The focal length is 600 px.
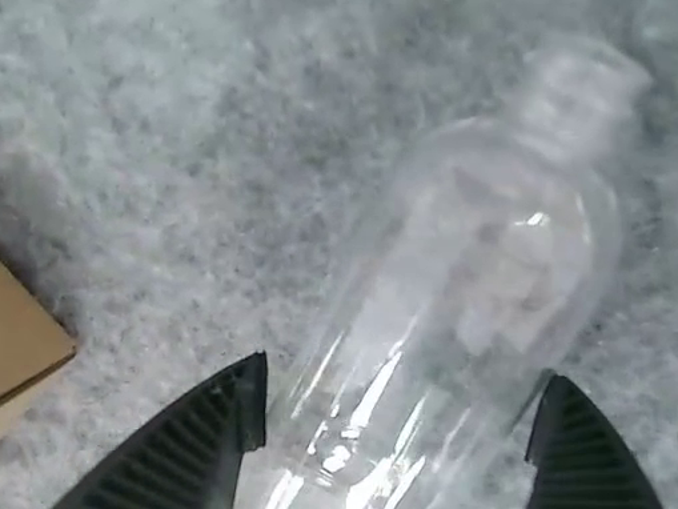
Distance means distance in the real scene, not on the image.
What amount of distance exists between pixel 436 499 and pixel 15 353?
0.105 m

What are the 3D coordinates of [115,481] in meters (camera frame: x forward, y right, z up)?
(0.089, -0.034, -0.034)

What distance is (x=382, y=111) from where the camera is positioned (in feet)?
0.435

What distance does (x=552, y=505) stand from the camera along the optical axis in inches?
3.49

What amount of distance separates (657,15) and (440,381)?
86 mm

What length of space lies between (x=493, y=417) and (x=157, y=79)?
0.111 metres

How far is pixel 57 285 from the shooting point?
0.157 meters

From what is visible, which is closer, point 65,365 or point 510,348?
point 510,348

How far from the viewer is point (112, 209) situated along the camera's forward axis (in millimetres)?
151

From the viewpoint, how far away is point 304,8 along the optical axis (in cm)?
13.3

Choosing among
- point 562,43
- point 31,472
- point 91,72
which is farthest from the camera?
point 31,472

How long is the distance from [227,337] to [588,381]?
84 mm

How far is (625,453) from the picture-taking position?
0.321 ft

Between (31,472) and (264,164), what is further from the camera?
(31,472)

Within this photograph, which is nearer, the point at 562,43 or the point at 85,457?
the point at 562,43

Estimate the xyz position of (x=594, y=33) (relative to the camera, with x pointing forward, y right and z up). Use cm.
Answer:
(12.2, 5.0, 4.3)

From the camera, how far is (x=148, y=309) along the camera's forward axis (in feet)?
0.500

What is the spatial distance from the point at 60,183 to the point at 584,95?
124 mm

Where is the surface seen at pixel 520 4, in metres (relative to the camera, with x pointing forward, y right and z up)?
(0.124, 0.036, 0.050)

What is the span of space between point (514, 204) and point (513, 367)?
0.036 metres

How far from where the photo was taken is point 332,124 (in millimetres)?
136

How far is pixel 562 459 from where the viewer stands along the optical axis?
9.8 centimetres

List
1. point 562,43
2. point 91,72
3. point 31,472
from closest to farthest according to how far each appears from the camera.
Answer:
1. point 562,43
2. point 91,72
3. point 31,472
